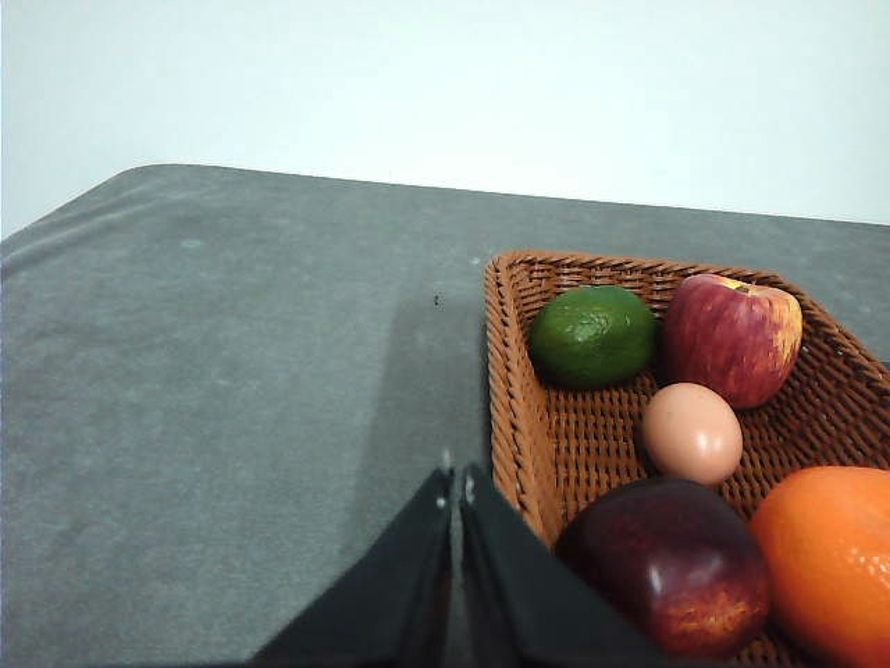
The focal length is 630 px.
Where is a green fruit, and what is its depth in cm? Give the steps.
Position in the image: (591, 337)
Opposite edges: (529, 337), (654, 337)
Apparent size = 654 - 529 = 125 px
Physical size ≈ 7.1 cm
Distance = focal length · physical size / apparent size = 630 · 7.1 / 125 = 35.8 cm
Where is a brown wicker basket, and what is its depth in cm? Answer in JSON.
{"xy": [563, 448], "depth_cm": 32.1}
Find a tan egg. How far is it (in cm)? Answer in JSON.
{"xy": [690, 427], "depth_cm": 28.6}
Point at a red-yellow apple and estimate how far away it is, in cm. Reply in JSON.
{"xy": [730, 333], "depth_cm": 32.7}
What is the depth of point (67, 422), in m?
0.325
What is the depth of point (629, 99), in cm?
67.1
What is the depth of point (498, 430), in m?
0.248
